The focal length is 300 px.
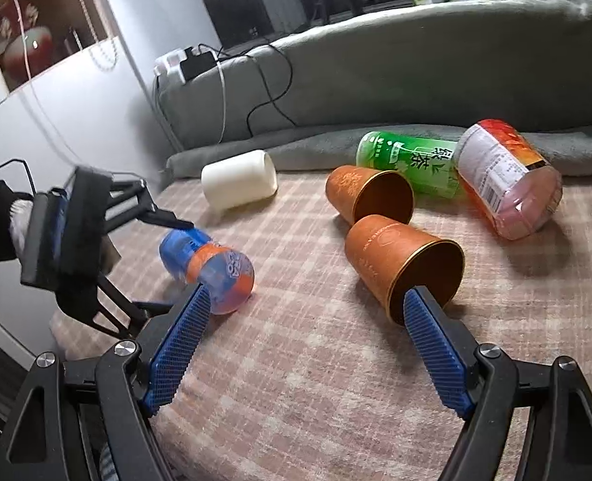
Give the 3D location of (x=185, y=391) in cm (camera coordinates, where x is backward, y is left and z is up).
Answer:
(-24.0, 10.1, -14.2)

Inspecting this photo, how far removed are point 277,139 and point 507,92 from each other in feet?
1.206

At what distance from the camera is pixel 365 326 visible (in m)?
0.235

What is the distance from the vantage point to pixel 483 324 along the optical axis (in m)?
0.191

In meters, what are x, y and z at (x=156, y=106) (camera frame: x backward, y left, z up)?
(-0.626, 0.347, 0.319)

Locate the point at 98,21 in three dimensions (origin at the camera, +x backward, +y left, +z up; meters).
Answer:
(-0.458, 0.487, 0.504)

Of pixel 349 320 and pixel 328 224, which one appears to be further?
pixel 328 224

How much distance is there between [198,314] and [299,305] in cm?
17.6

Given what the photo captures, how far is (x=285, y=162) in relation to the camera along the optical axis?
18.58 inches

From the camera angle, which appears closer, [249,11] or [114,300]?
[114,300]

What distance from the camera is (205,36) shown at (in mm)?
712

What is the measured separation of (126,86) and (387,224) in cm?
68.5

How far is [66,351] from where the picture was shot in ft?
1.096

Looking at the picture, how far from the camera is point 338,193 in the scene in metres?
0.303

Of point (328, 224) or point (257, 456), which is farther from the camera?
point (328, 224)

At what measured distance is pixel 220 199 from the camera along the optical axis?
0.429 meters

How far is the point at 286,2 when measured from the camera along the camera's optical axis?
944mm

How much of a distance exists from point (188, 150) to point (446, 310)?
23.34 inches

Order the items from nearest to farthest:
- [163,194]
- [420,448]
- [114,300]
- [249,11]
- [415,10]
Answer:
[420,448] → [114,300] → [415,10] → [163,194] → [249,11]

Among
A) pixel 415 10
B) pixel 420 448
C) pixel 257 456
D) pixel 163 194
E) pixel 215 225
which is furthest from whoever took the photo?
pixel 163 194

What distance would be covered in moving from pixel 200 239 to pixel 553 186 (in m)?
0.345

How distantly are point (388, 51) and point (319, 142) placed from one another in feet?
0.553

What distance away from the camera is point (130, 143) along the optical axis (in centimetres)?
61.5
